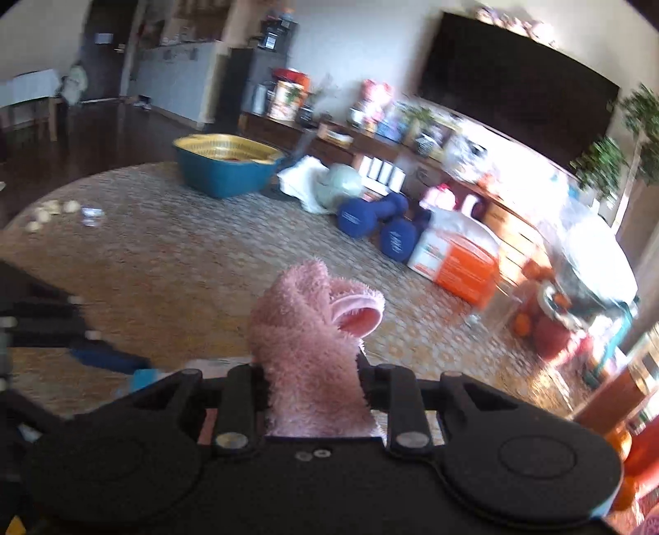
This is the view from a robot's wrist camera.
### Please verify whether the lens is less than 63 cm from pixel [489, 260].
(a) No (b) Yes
b

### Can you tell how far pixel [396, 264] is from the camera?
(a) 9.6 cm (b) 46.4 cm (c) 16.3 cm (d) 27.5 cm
b

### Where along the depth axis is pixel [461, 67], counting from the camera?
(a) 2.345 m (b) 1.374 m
b

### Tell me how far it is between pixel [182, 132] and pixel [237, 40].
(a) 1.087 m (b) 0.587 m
a

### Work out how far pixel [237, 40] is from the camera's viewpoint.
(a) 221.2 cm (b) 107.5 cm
a

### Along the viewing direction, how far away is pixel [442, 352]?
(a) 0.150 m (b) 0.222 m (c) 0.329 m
c

